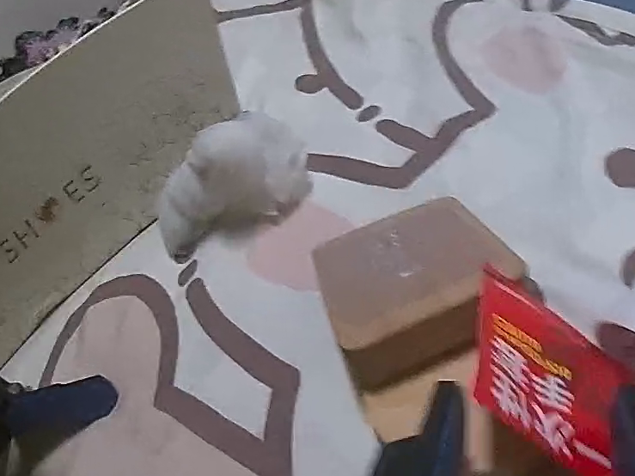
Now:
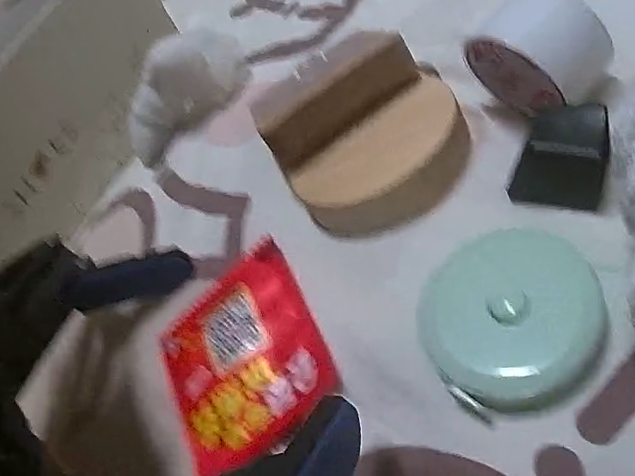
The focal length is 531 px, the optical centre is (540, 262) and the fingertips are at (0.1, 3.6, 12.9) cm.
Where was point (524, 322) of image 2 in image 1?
out of view
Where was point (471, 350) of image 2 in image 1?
out of view
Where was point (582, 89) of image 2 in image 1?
out of view
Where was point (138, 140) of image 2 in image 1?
[168, 224]
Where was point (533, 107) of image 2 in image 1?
out of view
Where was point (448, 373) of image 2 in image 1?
out of view
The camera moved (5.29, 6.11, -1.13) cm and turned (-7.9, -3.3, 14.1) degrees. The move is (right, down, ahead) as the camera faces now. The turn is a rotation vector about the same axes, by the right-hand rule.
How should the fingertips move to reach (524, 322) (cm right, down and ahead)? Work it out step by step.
Same point in image 1: out of view, so can't triangulate
Depth by eye: about 13.3 cm
Right of the camera = (x - centre x) * depth / focal length = (524 - 540) * 13.3 / 531 = -0.4 cm
Down from the camera = (y - centre y) * depth / focal length = (322 - 262) * 13.3 / 531 = 1.5 cm
Offset = (right, down, depth) - fingertips = (-0.4, 1.5, 13.3) - (0.1, 3.6, 12.9) = (-0.5, -2.1, 0.4) cm
Between the fingers? no
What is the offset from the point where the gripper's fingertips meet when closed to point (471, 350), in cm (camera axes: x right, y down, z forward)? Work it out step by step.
Same point in image 1: out of view, so can't triangulate
Depth by eye: about 13.2 cm
Right of the camera = (x - centre x) * depth / focal length = (471 - 540) * 13.2 / 531 = -1.7 cm
Down from the camera = (y - centre y) * depth / focal length = (350 - 262) * 13.2 / 531 = 2.2 cm
Offset = (right, down, depth) - fingertips = (-1.7, 2.2, 13.2) - (0.1, 3.6, 12.9) = (-1.8, -1.4, 0.3) cm
Between the fingers? maybe
